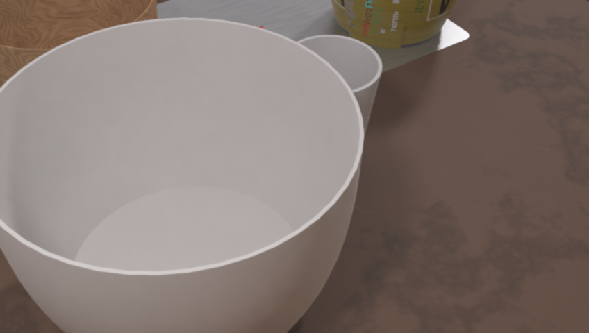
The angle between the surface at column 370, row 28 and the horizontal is 75°.
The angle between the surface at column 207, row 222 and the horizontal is 0°.
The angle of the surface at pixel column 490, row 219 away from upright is 90°.
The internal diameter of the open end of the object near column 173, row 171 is 245 millimetres.
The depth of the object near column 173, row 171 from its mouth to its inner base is 152 millimetres.
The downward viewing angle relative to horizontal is 44°.
